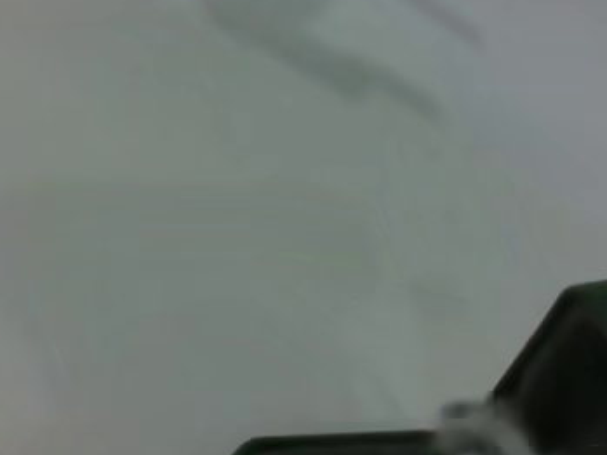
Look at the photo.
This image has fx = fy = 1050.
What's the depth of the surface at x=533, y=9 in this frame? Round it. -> roughly 45 centimetres
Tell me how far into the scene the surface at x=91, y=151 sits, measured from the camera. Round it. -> roughly 27 centimetres
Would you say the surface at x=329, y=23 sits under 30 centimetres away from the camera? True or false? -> false
